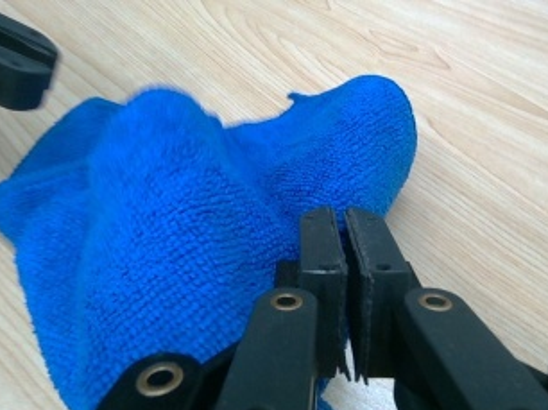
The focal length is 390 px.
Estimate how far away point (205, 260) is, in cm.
8.9
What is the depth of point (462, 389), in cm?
4.9
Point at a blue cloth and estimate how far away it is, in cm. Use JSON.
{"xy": [145, 208], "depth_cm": 9.3}
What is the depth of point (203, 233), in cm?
9.1
